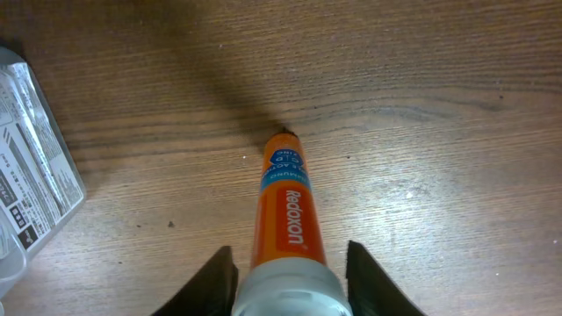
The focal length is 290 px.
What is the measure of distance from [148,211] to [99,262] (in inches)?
2.73

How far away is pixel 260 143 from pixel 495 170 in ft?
0.601

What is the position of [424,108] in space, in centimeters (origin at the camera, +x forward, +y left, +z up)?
(19.6, -10.1, 3.4)

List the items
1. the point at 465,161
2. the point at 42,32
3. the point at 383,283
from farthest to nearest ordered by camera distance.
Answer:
the point at 465,161
the point at 42,32
the point at 383,283

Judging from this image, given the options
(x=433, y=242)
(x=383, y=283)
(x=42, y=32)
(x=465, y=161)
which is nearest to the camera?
(x=383, y=283)

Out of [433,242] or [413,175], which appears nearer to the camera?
[413,175]

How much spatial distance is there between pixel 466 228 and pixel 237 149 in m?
0.203

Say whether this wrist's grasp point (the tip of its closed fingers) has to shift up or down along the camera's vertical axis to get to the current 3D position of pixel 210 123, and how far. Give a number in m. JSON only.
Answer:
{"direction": "up", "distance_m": 0.058}

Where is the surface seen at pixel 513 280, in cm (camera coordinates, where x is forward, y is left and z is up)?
(26.7, -22.2, -11.7)

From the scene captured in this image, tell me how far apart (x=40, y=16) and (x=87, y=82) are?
41 millimetres

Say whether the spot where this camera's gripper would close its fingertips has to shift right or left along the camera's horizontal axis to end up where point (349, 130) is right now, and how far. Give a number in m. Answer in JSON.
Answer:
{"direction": "right", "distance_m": 0.050}

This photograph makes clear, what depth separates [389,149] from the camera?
0.680 ft

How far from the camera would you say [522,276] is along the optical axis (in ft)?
0.871

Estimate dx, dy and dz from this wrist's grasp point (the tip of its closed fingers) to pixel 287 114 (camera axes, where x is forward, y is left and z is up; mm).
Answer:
(98, -6, 64)

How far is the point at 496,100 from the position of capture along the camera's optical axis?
196mm

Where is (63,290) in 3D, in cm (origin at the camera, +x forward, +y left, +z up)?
(24.4, 18.6, -11.5)

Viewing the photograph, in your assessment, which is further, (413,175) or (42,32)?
(413,175)

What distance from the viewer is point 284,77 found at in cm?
18.4

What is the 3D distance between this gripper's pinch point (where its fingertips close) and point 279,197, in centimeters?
3.0

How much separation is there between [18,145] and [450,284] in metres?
0.344

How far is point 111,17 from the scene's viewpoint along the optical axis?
6.50 inches

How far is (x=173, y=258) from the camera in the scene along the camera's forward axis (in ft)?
0.776

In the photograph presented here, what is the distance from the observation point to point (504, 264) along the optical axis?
0.258 meters

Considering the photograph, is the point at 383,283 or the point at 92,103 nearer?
the point at 383,283

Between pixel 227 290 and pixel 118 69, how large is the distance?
0.156 meters

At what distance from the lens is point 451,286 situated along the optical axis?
26.6cm

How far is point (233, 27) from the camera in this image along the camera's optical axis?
171 mm
